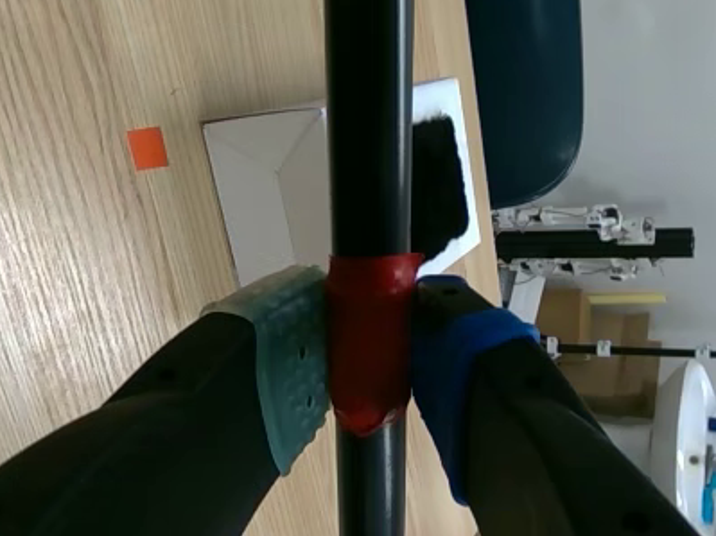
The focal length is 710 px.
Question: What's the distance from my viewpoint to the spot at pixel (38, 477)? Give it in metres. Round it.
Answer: 0.07 m, roughly.

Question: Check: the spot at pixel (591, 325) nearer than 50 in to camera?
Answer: nope

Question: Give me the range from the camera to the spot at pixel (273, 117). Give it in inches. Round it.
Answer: Its depth is about 14 in.

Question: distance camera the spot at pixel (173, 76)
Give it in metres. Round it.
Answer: Its depth is about 0.36 m.

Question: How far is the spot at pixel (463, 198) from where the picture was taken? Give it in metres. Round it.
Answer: About 0.44 m from the camera.

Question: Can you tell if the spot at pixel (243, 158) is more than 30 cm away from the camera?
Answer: yep

